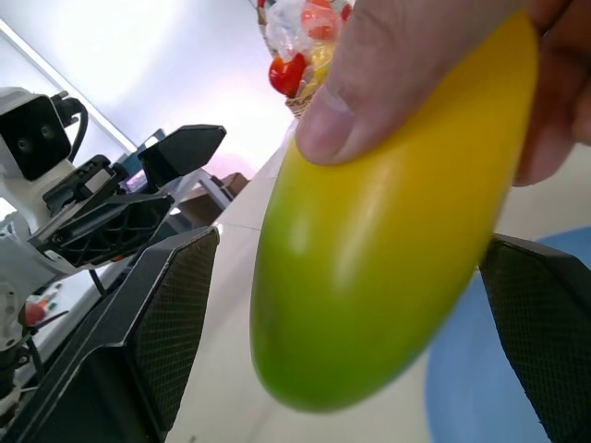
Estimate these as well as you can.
The surface at (269,22) and the surface at (359,197) are 67 centimetres apart.
Relative to the camera, the surface at (269,22) sits at a depth of 64 centimetres.
The Euclidean distance from the surface at (586,305) to the surface at (459,185) measures 3 centimetres.
The surface at (532,330) appears at a camera distance of 7 centimetres.
